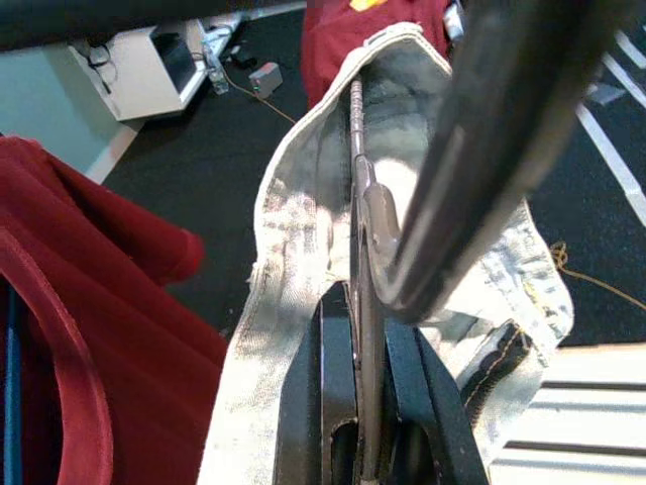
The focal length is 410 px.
Q1. What's the depth to the spot at column 41, row 277?
A1. About 7.2 inches.

Q2. Compared with the spot at column 607, row 369, is the spot at column 385, row 407 closer to the camera?
A2. Yes.

Q3. What's the distance to the spot at column 612, row 220 from the camera position?
A3. About 38.1 inches.

Q4. How far away from the viewer does the spot at column 299, row 439 sit?
A4. About 2.5 inches.

